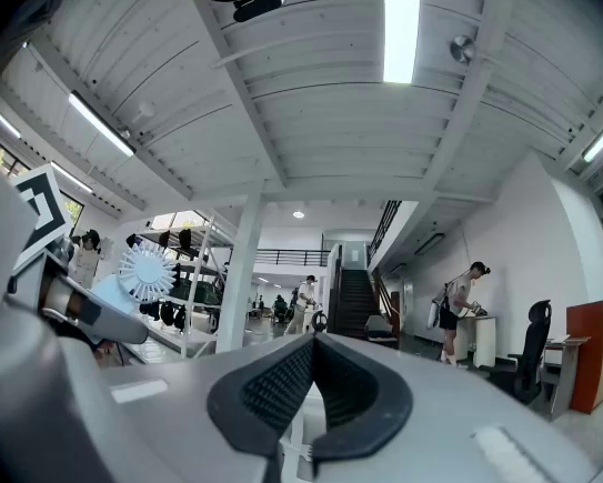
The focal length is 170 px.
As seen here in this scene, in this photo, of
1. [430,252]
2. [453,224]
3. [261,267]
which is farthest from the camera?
[261,267]

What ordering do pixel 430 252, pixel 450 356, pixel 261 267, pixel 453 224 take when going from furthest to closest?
pixel 261 267 → pixel 430 252 → pixel 453 224 → pixel 450 356

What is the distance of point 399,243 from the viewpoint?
3313mm

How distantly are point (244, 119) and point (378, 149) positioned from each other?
146.2 centimetres

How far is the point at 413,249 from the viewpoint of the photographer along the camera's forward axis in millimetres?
3978

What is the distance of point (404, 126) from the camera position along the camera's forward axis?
1333 mm

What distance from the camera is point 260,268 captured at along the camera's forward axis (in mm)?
5751

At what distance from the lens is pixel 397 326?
8.883 feet

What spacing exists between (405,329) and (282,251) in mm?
4843

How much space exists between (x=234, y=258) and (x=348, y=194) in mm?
1688

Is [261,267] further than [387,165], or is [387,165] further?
[261,267]

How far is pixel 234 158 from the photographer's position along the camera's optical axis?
2.117 metres

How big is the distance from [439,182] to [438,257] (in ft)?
7.812

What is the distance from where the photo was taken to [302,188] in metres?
2.266

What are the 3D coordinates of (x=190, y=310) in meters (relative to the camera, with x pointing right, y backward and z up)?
(-1.103, -1.422, -0.656)

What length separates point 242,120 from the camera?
4.694 ft

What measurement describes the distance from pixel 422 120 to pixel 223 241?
2.726 metres

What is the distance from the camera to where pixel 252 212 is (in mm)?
2258

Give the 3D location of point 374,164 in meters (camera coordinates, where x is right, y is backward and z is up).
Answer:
(0.914, -1.911, 0.990)

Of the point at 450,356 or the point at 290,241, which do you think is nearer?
the point at 450,356

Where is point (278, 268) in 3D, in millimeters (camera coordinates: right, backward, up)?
(-800, -5620, -901)

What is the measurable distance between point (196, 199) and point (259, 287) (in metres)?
3.961

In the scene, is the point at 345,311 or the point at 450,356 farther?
the point at 345,311
